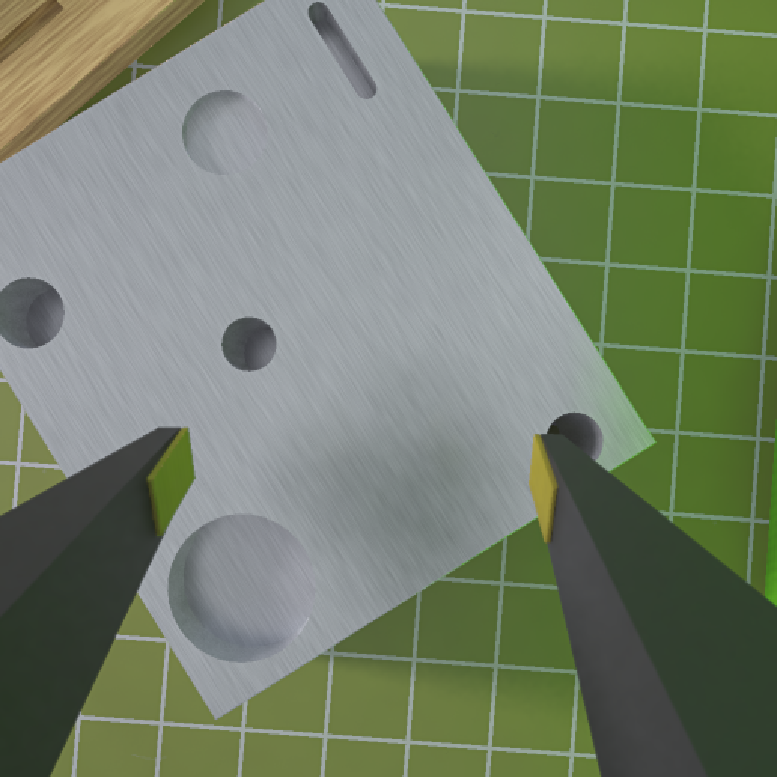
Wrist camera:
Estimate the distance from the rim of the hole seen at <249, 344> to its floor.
around 0.031 m
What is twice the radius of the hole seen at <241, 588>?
around 0.051 m
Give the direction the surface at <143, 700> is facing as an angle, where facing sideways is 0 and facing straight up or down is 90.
around 90°
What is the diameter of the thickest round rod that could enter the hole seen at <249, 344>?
around 0.019 m
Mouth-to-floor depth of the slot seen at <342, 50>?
around 0.011 m
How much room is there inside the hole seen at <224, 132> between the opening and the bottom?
around 0.004 m
